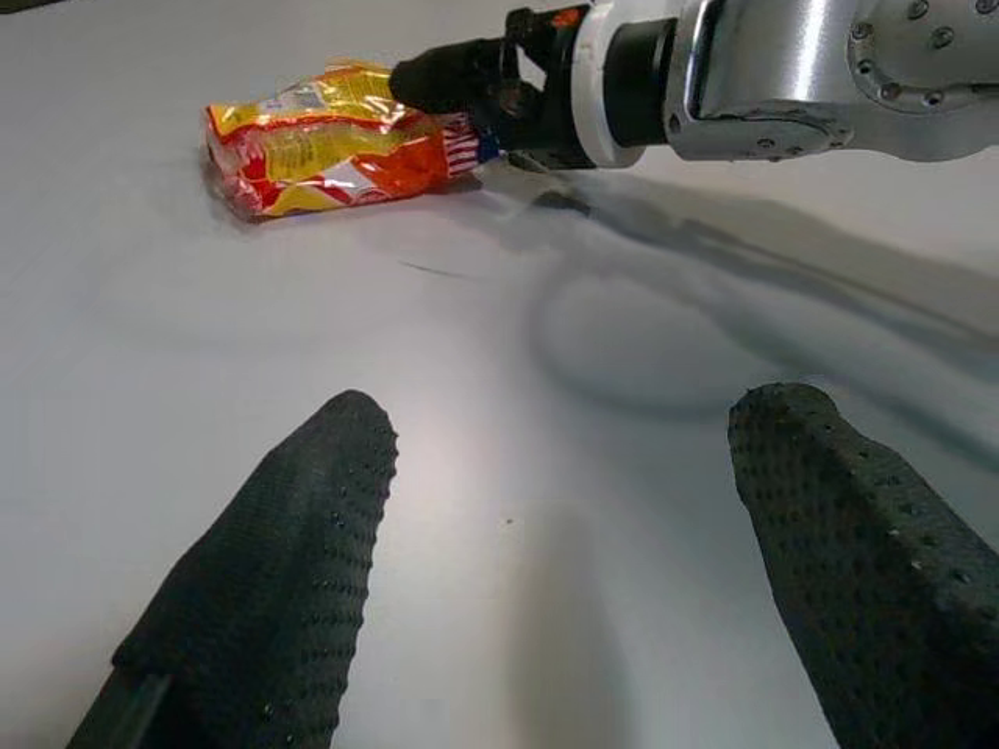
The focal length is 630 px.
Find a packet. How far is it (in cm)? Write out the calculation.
Position in the image: (336, 139)
Endpoints: (210, 157), (452, 117)
Size in pixels = √((452 - 210)² + (157 - 117)²) = 245 px
True size ≈ 10.2 cm
Distance from the camera = focal length · true size / size in pixels = 630 · 10.2 / 245 = 26.2 cm
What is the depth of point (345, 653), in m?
0.08
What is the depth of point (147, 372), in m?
0.18
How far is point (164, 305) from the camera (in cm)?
20.8
